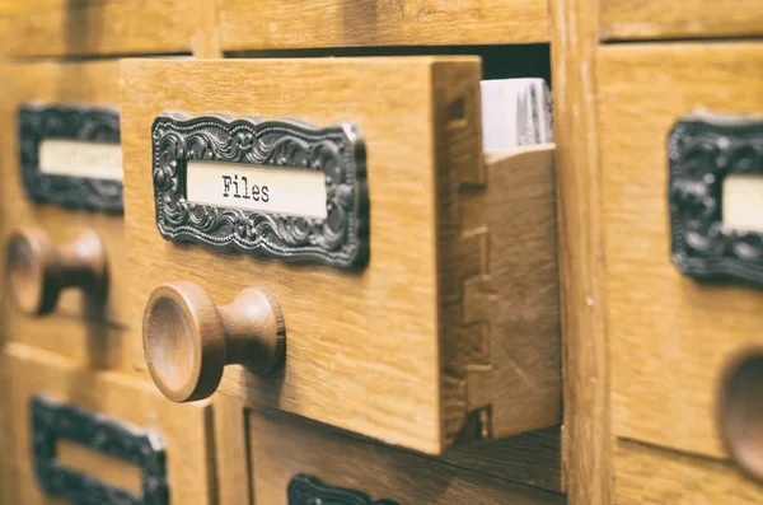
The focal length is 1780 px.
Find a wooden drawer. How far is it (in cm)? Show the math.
Position in the image: (415, 279)
Endpoints: (125, 107), (556, 374)
Size in pixels = sqrt((556 - 125)^2 + (374 - 107)^2) = 507 px
Actual size: about 15.6 cm
Distance from the camera = focal length * actual size / size in pixels = 1780 * 15.6 / 507 = 54.8 cm
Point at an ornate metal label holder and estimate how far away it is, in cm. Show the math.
Position in the image: (265, 152)
Endpoints: (153, 162), (366, 210)
Size in pixels = sqrt((366 - 153)^2 + (210 - 162)^2) = 218 px
Actual size: about 7.1 cm
Distance from the camera = focal length * actual size / size in pixels = 1780 * 7.1 / 218 = 58.0 cm
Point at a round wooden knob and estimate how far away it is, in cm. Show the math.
Position in the image: (209, 337)
Endpoints: (144, 347), (285, 327)
Size in pixels = sqrt((285 - 144)^2 + (347 - 327)^2) = 142 px
Actual size: about 4.6 cm
Distance from the camera = focal length * actual size / size in pixels = 1780 * 4.6 / 142 = 57.7 cm
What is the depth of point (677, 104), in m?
0.512
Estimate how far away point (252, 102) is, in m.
0.579
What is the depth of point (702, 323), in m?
0.514
